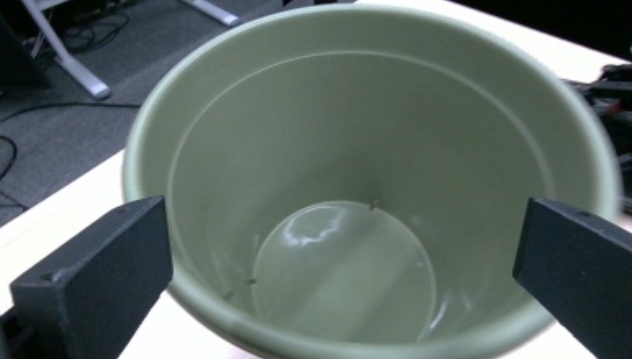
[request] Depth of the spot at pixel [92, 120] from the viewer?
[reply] 152.2 centimeters.
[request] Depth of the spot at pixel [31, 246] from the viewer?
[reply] 35.7 centimeters.
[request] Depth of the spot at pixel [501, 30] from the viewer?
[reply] 56.4 centimeters.
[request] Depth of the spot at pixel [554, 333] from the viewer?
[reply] 29.4 centimeters.
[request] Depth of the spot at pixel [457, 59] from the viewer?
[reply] 21.4 centimeters.
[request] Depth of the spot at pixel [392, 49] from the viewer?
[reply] 22.8 centimeters.
